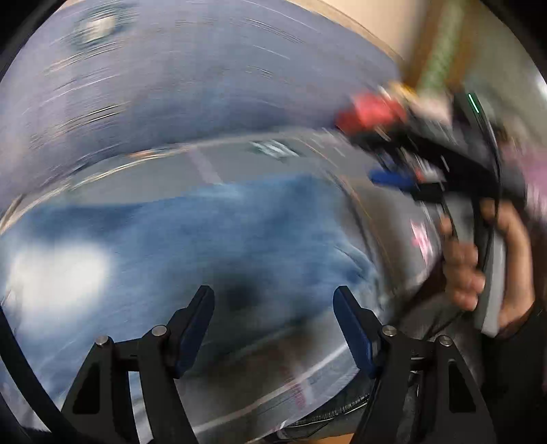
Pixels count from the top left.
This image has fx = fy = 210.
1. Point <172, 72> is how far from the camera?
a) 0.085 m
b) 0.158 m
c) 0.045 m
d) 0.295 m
d
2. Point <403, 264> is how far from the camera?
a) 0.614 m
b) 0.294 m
b
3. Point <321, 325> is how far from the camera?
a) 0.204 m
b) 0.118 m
a
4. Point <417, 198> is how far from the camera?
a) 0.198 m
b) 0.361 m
a
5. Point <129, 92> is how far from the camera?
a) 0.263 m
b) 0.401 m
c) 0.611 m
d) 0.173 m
a
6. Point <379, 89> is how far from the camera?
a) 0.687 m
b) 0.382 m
a
